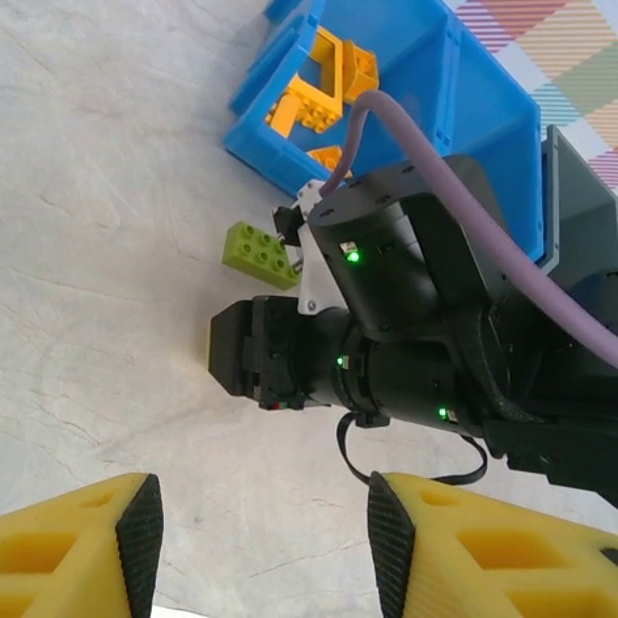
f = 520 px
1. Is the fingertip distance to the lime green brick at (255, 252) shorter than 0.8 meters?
Yes.
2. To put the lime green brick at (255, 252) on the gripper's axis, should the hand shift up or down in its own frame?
Down.
